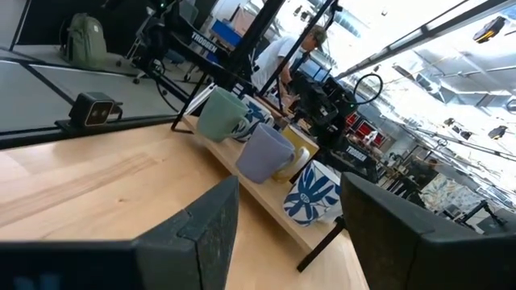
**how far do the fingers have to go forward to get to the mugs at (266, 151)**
0.365 metres

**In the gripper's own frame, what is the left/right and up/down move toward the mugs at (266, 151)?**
right: 0.006 metres / down: 0.132 metres

